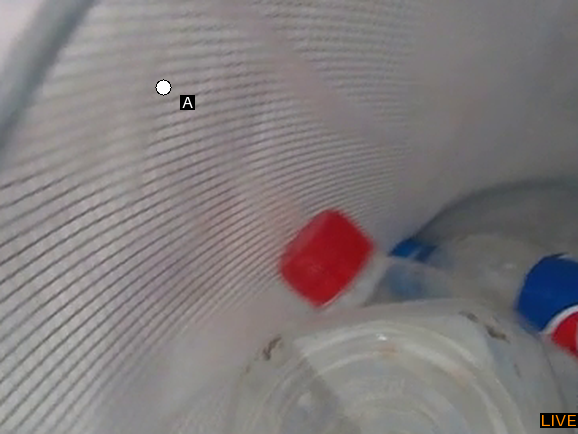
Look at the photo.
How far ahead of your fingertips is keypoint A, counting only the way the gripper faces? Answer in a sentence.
Projected onto the approach axis, the distance from the fingertips to keypoint A comes to 5.4 centimeters.

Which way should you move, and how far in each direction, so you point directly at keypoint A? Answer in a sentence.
Lining the jaws up with keypoint A requires a translation of 2.4 centimeters to the left and 2.5 centimeters up.

